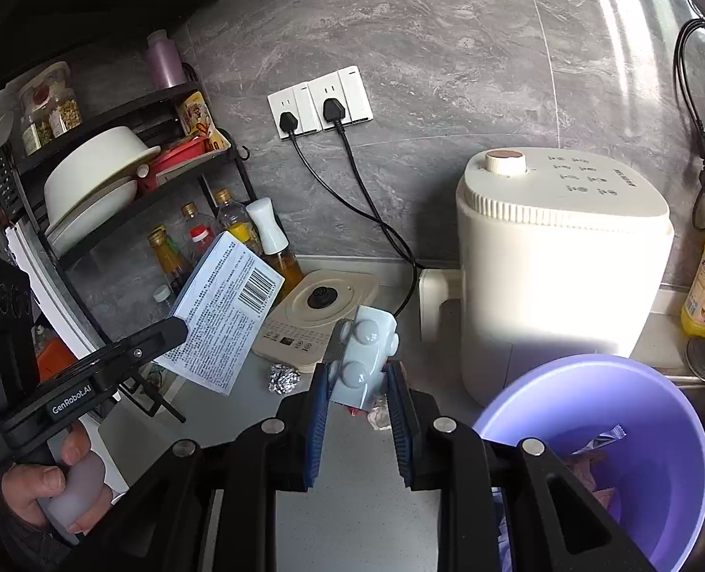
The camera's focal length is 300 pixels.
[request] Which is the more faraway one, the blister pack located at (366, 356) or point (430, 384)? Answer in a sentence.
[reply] The farther one is point (430, 384).
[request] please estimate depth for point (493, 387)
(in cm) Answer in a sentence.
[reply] Point (493, 387) sits about 27.1 cm away.
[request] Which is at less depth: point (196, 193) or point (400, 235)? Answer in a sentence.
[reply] Point (400, 235) sits closer.
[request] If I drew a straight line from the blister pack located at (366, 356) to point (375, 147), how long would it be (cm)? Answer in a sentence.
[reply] I get 38.3 cm.
